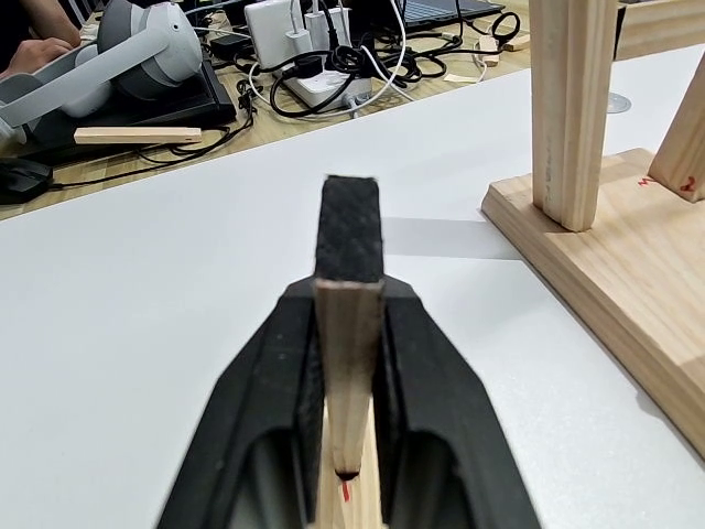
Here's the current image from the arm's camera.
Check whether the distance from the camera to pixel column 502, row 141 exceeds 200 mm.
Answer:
yes
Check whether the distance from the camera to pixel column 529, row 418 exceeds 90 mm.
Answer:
yes
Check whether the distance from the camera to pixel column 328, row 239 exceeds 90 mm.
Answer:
no
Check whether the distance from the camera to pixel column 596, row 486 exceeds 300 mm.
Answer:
no
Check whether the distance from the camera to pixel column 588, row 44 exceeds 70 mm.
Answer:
yes
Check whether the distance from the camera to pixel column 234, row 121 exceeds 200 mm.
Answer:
yes
